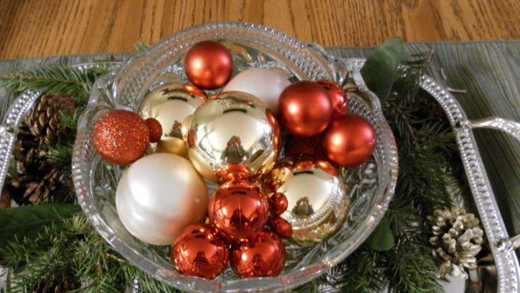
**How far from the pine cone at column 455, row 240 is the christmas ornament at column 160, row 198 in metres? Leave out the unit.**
0.220

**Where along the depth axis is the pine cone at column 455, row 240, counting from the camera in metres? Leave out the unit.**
0.539

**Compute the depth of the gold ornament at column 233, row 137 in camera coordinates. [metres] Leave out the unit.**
0.487

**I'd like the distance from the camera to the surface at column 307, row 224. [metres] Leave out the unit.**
0.493

